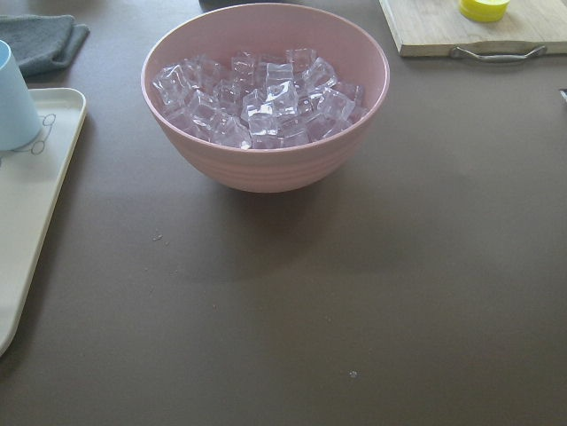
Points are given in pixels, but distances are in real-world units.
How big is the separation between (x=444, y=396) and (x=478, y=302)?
8.1 centimetres

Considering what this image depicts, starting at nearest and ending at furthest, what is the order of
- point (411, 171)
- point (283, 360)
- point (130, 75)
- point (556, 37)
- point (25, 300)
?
1. point (283, 360)
2. point (25, 300)
3. point (411, 171)
4. point (130, 75)
5. point (556, 37)

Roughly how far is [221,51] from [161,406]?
12.31 inches

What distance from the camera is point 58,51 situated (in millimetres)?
485

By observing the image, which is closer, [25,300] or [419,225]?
[25,300]

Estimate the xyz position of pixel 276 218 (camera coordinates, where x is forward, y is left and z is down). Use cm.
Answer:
(36.3, 0.6, 0.3)

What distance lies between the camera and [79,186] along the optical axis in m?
0.381

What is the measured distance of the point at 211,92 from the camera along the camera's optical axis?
37.8 centimetres

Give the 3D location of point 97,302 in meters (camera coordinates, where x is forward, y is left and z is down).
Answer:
(0.316, 0.143, 0.066)

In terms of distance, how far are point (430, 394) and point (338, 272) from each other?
0.108 metres

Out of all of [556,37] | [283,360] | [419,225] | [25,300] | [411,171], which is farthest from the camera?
[556,37]

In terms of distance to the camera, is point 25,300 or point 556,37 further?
point 556,37

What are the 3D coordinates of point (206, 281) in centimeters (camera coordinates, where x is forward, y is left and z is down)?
(32.7, 6.1, 5.3)

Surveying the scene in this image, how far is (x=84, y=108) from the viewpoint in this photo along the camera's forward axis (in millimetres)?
423

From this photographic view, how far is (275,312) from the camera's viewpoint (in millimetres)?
314

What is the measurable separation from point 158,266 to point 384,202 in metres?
0.205

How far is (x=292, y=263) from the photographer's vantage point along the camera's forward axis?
13.33 inches

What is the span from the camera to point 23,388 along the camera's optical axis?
27.9 centimetres

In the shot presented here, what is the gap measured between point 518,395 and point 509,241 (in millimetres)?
128

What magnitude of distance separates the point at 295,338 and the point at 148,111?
288mm

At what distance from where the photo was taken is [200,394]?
0.917 ft

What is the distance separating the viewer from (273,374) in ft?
0.945

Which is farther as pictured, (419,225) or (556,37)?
(556,37)
